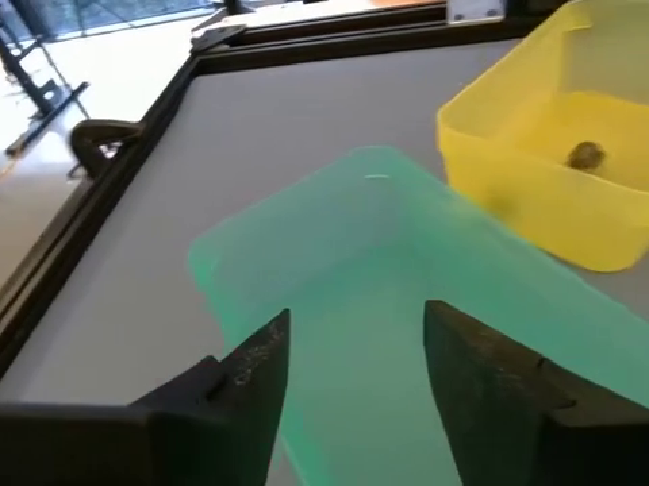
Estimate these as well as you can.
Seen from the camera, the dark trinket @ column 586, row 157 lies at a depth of 11.2 inches.
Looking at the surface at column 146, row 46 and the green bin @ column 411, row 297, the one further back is the surface at column 146, row 46.
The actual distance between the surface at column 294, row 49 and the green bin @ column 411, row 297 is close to 13.3 inches.
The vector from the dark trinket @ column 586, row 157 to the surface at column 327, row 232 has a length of 6.8 inches.
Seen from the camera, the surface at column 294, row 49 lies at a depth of 18.7 inches.
